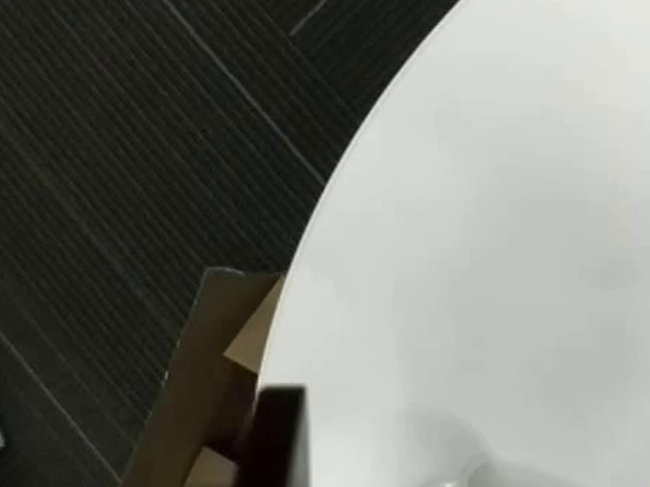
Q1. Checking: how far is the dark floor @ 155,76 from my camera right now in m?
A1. approx. 1.23 metres

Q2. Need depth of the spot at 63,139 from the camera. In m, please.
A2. approx. 1.27 metres

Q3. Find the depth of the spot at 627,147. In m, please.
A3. approx. 0.39 metres

